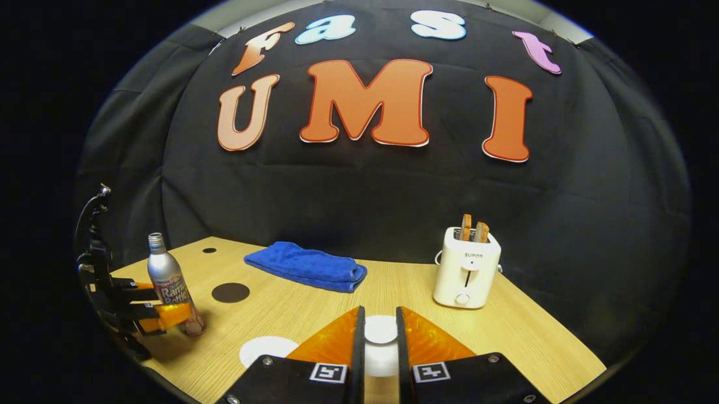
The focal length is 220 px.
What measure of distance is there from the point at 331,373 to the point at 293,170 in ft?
2.097

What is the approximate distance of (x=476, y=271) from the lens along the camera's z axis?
33.4cm

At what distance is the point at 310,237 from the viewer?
67.7 centimetres

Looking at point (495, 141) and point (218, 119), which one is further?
point (218, 119)

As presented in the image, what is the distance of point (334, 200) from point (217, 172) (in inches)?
20.77

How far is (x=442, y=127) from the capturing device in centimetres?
50.2

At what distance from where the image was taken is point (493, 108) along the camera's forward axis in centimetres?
44.2

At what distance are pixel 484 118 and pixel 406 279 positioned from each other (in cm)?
55.6

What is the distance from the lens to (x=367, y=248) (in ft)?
2.102

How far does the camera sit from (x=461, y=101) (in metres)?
0.466

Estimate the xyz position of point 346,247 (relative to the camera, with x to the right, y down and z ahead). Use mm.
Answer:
(-42, 166, 657)

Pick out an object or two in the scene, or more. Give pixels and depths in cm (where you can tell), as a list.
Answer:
- teacup lid [381,329]: 10.9 cm
- bottle [170,287]
- white disc [265,349]
- round dark coaster [231,292]: 38.7 cm

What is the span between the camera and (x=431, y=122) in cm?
50.5

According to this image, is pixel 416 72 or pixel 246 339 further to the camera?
pixel 416 72

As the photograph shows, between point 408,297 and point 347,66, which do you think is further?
point 347,66

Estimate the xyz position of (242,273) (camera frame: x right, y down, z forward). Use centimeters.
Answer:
(-34.1, 22.1, 49.9)

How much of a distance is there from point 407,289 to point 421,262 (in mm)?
164

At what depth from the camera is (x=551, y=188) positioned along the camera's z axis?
428 millimetres
